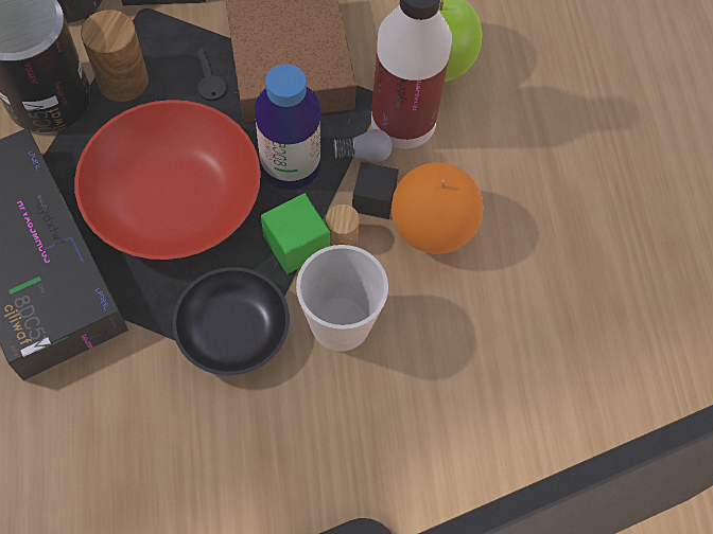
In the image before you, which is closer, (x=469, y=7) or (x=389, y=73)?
(x=389, y=73)

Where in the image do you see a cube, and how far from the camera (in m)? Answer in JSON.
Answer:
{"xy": [295, 232], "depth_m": 0.771}

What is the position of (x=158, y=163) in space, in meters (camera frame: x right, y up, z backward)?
(-0.169, 0.088, -0.835)

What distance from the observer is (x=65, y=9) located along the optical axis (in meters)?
0.876

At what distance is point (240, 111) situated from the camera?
0.864m

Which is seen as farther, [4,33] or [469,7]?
[469,7]

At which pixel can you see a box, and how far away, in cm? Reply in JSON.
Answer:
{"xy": [292, 42], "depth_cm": 85.3}

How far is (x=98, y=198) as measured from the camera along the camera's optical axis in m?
0.802

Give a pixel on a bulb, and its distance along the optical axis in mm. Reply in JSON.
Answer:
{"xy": [365, 146], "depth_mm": 826}

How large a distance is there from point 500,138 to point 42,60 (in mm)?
389

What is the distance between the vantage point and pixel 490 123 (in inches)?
34.23

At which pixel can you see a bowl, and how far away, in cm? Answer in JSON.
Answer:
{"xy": [167, 179], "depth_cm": 82.8}

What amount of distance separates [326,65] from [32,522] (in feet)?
1.438

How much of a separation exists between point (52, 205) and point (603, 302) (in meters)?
0.452

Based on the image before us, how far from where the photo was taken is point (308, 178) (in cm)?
82.6

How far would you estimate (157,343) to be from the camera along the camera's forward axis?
772 mm

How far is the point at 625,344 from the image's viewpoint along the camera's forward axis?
30.87 inches

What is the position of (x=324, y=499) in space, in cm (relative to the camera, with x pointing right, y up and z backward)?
(-2.4, -17.3, -72.4)

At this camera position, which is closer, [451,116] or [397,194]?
[397,194]

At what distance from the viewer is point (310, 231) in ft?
2.531

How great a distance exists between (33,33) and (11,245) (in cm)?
16.5
